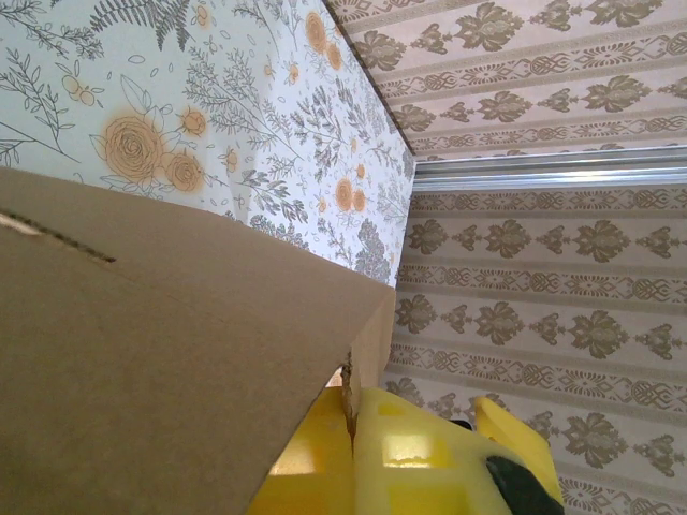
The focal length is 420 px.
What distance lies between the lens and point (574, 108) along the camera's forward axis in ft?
1.85

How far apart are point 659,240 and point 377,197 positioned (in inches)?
16.07

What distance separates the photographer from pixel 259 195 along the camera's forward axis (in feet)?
1.25

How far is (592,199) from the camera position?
2.136 feet

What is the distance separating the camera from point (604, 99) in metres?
0.54

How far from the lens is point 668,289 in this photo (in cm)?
56.8

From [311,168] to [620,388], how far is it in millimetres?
496

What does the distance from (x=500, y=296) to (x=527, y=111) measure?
0.917 ft

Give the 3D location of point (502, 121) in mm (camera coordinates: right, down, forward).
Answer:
(231, -203, 619)

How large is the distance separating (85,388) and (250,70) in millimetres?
350

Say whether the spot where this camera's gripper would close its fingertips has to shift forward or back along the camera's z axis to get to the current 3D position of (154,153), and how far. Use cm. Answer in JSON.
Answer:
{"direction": "forward", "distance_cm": 19.0}

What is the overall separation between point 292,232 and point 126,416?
368 mm

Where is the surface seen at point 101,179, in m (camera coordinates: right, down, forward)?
(-0.150, -0.048, 0.253)

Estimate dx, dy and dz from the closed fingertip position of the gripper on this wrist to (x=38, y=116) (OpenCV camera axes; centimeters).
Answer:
(-16.7, -11.0, 12.8)

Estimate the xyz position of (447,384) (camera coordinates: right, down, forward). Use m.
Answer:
(0.155, 0.197, 0.649)

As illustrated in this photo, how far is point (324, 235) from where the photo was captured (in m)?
0.48

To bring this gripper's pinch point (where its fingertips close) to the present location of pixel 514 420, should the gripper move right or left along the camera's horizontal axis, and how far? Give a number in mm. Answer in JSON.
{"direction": "right", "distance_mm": 62}

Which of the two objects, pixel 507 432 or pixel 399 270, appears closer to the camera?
pixel 507 432

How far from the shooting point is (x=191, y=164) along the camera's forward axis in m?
0.31

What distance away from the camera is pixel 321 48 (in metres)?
0.46

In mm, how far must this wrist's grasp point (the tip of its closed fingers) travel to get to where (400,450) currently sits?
27

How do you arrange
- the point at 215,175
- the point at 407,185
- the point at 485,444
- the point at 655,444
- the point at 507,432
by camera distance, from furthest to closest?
the point at 407,185, the point at 655,444, the point at 215,175, the point at 507,432, the point at 485,444

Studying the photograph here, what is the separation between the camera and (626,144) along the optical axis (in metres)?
0.61

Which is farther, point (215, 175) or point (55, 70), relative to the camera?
point (215, 175)

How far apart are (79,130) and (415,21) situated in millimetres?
389

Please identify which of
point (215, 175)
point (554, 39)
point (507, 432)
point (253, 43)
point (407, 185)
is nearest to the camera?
point (507, 432)

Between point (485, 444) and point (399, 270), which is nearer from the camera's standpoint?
point (485, 444)
